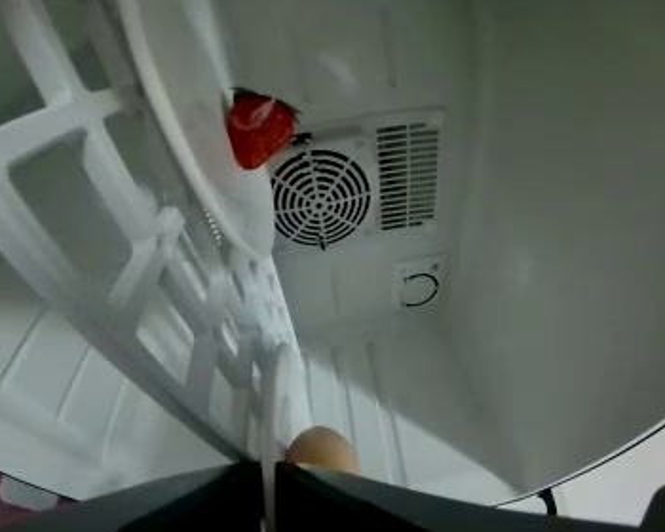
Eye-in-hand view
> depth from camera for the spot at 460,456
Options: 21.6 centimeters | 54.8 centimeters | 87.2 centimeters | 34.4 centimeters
21.6 centimeters
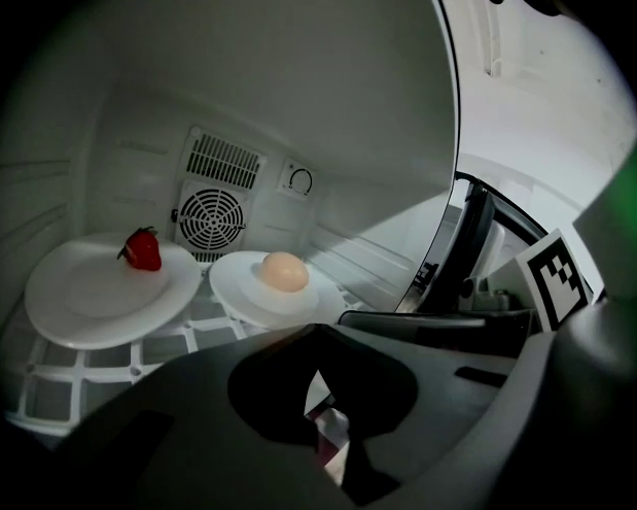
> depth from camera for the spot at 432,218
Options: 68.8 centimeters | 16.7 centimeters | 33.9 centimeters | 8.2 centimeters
16.7 centimeters
